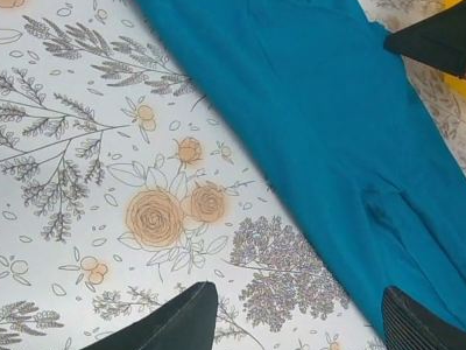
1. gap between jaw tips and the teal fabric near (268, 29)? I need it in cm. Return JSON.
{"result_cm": 28.6}
